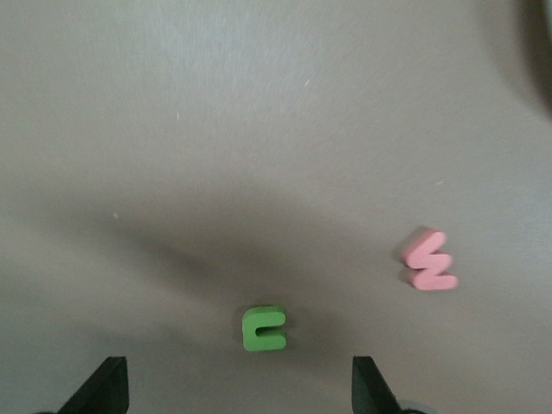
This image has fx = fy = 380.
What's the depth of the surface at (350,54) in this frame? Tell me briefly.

19.5 centimeters.

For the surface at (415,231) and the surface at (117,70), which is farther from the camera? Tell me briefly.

the surface at (415,231)

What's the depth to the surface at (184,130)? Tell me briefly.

Approximately 19.1 centimeters.

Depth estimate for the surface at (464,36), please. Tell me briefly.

Maybe 20.0 centimeters.

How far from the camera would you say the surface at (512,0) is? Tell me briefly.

Depth: 19.9 centimeters.

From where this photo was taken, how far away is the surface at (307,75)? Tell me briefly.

Approximately 19.4 centimeters.

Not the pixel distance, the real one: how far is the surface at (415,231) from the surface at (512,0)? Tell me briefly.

Approximately 12.7 centimeters.

